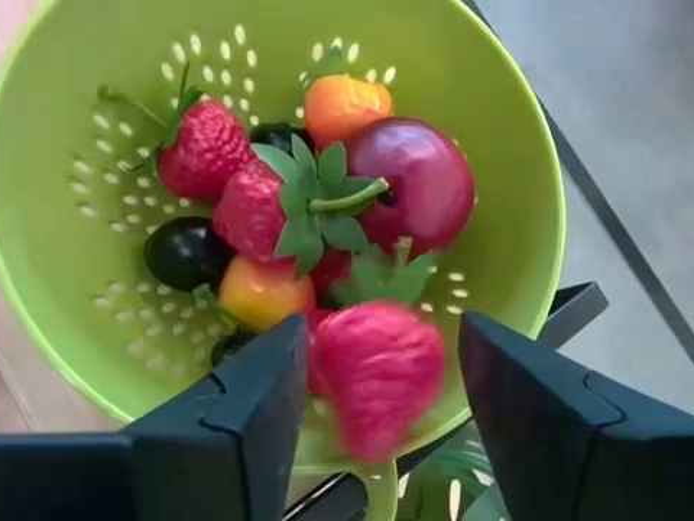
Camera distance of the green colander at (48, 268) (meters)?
The green colander at (48, 268) lies at roughly 0.114 m from the camera.
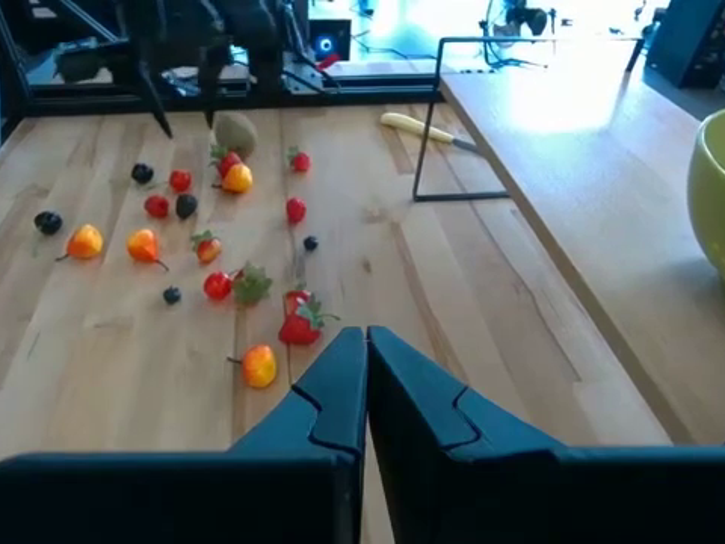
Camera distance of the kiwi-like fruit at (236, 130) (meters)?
The kiwi-like fruit at (236, 130) lies at roughly 0.598 m from the camera.
